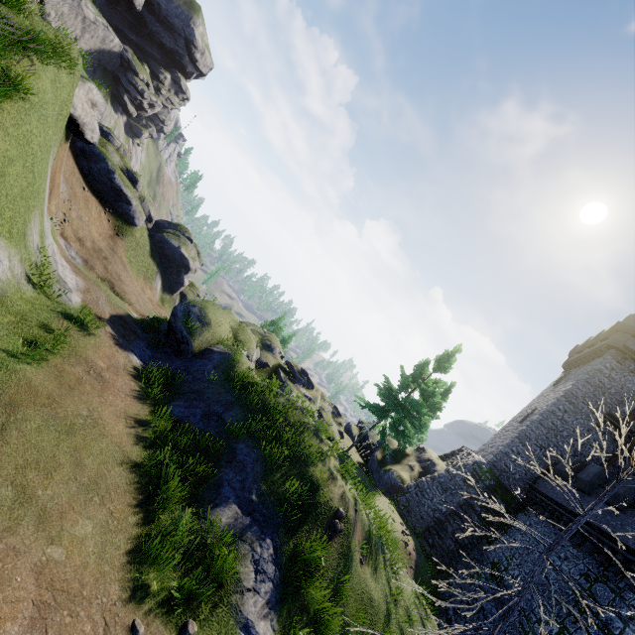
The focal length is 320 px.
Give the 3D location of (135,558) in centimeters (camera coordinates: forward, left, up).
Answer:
(643, 369, -488)

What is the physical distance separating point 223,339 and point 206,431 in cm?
778

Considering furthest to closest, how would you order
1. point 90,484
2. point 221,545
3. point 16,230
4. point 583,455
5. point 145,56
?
point 145,56 > point 583,455 > point 16,230 > point 221,545 > point 90,484

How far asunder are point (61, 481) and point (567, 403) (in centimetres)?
3148

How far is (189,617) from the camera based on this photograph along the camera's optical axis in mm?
6215

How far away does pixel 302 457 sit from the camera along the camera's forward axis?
11414 millimetres

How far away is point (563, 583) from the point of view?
15211 millimetres

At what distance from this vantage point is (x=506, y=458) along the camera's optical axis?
25281mm

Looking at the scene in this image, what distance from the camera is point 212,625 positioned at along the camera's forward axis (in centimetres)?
636

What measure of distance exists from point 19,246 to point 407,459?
3206 cm

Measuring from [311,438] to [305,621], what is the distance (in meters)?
5.71

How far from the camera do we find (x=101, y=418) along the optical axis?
349 inches

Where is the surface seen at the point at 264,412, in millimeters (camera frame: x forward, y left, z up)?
(12742, 2130, -3803)

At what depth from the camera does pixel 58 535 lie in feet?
18.6

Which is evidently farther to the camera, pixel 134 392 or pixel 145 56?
pixel 145 56

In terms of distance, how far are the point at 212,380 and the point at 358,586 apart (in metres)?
9.01

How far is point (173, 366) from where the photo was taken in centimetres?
1374

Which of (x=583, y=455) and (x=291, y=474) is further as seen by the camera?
(x=583, y=455)

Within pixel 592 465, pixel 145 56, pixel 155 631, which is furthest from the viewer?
pixel 145 56

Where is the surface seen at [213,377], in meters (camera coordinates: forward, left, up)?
(13.97, 4.56, -2.64)

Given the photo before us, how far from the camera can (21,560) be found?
499 centimetres

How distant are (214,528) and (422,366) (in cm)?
1991

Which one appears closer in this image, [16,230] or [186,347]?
[16,230]
